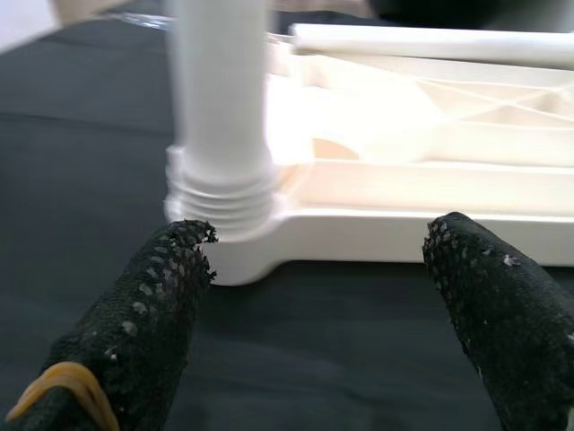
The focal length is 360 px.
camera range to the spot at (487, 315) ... 0.073 metres.
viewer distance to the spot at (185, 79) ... 0.133 metres.
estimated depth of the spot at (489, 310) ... 0.072 metres.
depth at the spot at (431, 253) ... 0.095 metres.
